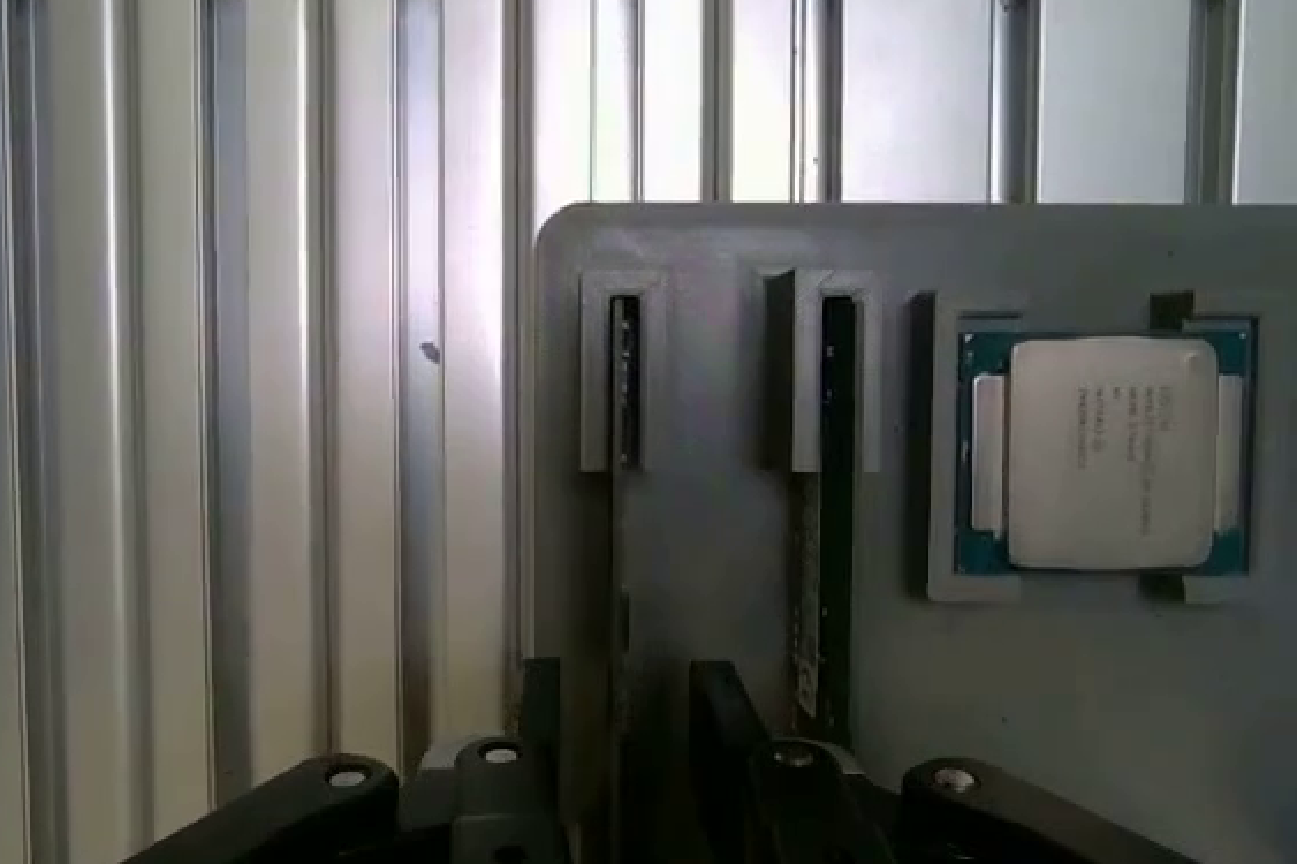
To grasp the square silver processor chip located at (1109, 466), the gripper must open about 37 mm.
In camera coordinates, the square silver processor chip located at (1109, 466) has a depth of 162 mm.
